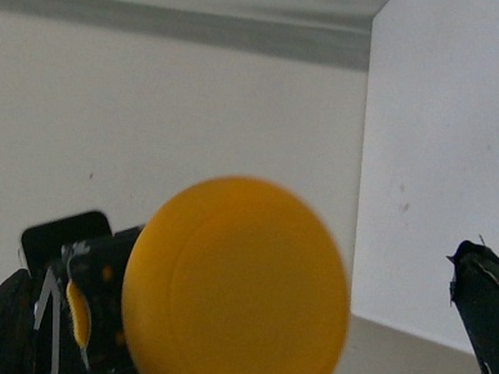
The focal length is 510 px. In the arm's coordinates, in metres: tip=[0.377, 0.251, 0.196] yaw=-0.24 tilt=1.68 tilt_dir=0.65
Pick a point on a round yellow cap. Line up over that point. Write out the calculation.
Round yellow cap: at (233, 297)
Spot straight below the gripper: (222, 271)
Error right in the image: about -0.002 m
Error up in the image: about -0.020 m
Image right, in the arm's axes = (cos(yaw), sin(yaw)) = (cos(-0.24), sin(-0.24)) = (0.971, -0.238)
Image up, in the arm's axes = (-sin(yaw), cos(yaw)) = (0.238, 0.971)
Move = error right * image right + error up * image up = -0.002 * (0.971, -0.238) + (-0.020) * (0.238, 0.971) = (-0.007, -0.019) m
Goal = tip + move = (0.377, 0.251) + (-0.007, -0.019) = (0.370, 0.232) m
Distance to move = sqrt((-0.007)^2 + (-0.019)^2) = 0.02025 m
Lined up already (within 0.02 m)? 0.02025 >= 0.02, so no
